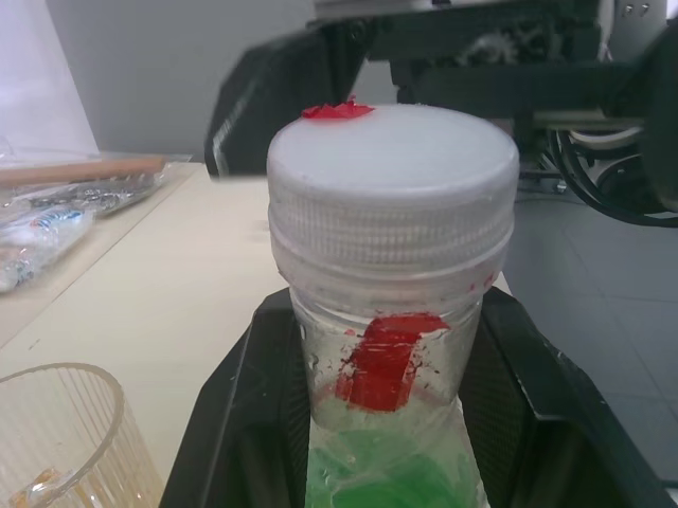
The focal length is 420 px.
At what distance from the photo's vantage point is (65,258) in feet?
1.340

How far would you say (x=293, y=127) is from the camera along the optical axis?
6.6 centimetres

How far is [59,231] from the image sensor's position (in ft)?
1.268

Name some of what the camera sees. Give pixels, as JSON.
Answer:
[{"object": "white cap", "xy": [394, 181]}]

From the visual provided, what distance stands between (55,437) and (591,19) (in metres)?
0.228

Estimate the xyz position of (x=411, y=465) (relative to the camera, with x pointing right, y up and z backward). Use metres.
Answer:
(0.014, -0.040, -0.079)

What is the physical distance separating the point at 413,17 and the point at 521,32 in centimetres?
2.6

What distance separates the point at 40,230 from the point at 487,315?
42.3cm

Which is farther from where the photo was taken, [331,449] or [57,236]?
[57,236]

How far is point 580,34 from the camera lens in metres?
0.093

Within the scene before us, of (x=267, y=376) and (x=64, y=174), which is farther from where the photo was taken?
(x=64, y=174)

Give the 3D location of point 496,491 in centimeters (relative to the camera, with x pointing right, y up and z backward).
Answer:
(2.5, -3.8, -6.5)

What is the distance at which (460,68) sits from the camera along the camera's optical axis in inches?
4.06

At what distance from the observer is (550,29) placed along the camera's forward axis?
94 millimetres

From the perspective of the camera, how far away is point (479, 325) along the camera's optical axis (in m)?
0.069

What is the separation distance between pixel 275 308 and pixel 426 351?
27 mm

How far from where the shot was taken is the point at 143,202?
0.518 meters

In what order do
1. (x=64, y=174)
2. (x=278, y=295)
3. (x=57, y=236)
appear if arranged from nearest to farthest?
(x=278, y=295) → (x=57, y=236) → (x=64, y=174)
